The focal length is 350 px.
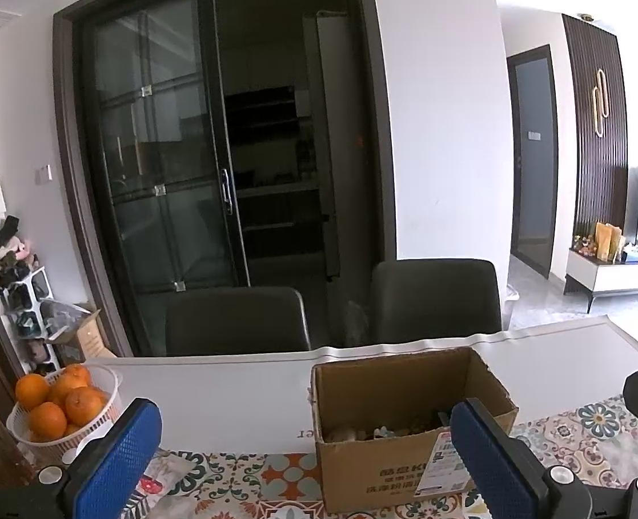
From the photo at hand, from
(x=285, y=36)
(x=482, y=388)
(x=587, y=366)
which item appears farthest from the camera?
(x=285, y=36)

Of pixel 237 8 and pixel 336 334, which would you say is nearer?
pixel 336 334

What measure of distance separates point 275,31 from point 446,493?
362.8cm

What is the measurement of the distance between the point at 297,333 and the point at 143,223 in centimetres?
125.7

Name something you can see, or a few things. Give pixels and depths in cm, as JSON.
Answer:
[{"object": "white table", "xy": [217, 398], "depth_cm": 63.6}, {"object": "open cardboard box", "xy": [388, 461], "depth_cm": 34.4}]

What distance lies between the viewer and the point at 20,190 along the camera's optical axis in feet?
4.70

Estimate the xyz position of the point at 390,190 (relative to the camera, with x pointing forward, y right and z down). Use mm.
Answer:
(1512, 316, -307)

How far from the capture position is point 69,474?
0.06m

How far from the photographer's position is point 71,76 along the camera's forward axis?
1.33m

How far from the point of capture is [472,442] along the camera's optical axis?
3.66 inches

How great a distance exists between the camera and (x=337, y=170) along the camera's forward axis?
1.70 m

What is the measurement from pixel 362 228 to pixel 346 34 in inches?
40.06

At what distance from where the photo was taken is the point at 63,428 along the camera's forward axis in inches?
16.70

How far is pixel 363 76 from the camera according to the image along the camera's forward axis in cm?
152.4

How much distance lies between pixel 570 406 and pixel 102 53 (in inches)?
88.36

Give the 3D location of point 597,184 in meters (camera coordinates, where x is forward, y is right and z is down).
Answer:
(2.221, 2.331, -0.710)

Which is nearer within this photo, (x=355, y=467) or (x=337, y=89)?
(x=355, y=467)

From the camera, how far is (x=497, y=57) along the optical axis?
130.9 centimetres
